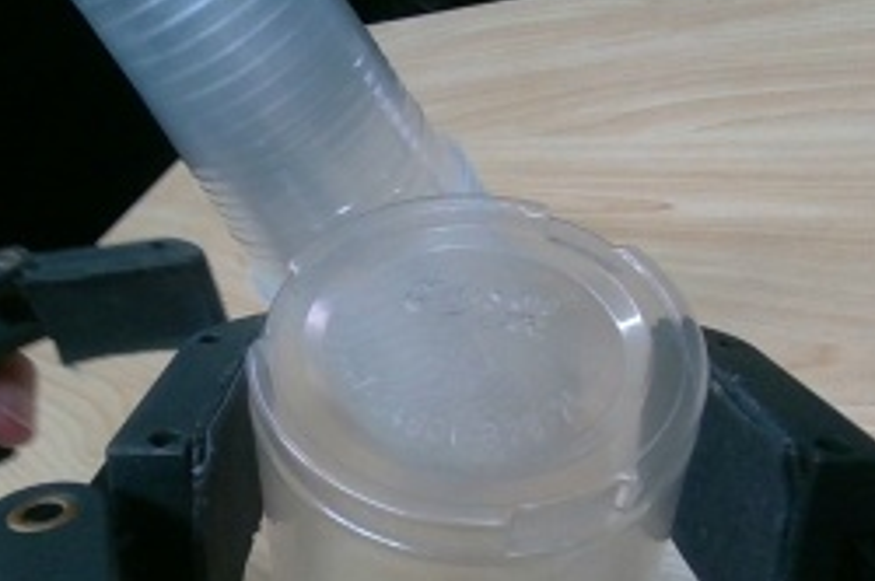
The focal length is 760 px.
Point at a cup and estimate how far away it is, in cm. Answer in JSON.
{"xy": [474, 365], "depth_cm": 9.0}
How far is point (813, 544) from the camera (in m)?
0.074
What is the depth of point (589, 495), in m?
0.079
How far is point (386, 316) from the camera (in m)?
0.095
